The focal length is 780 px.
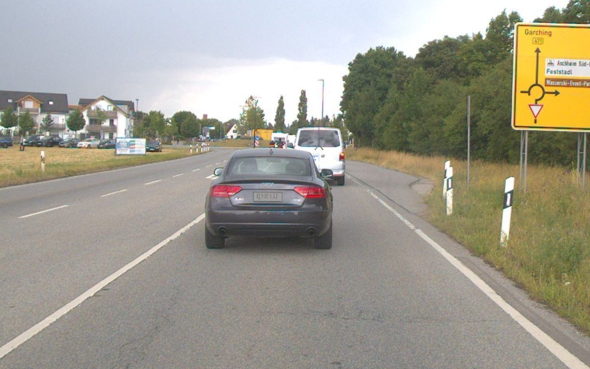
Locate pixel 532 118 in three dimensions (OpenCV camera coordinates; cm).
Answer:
(678, -179, 2191)

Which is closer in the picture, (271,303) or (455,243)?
(271,303)

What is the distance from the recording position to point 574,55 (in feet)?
71.3

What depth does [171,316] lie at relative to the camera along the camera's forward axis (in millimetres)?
7086

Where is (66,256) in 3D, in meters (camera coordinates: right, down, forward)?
(-3.03, 0.90, 10.68)

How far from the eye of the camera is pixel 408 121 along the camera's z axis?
67.4 meters

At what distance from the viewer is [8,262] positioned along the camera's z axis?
33.5 feet

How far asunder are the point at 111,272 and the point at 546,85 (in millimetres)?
16062

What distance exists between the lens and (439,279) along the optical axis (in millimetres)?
8947

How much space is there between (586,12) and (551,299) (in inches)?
2154

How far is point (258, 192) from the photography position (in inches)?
411

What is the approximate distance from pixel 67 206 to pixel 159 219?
4.15 meters

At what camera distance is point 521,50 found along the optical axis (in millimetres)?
21848

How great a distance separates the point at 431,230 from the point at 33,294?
7701 millimetres

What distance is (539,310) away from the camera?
24.5 feet

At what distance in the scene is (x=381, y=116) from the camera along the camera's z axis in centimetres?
7897

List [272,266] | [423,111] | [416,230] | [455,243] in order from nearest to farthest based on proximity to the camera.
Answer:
[272,266], [455,243], [416,230], [423,111]

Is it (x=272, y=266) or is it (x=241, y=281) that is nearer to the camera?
(x=241, y=281)

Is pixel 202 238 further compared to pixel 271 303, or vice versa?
pixel 202 238

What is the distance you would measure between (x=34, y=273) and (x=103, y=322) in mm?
2771

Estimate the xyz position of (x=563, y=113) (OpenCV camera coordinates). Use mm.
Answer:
(7677, -1940, 21848)

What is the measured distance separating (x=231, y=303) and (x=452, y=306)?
2118 mm

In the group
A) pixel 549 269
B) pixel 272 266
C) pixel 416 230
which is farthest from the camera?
pixel 416 230
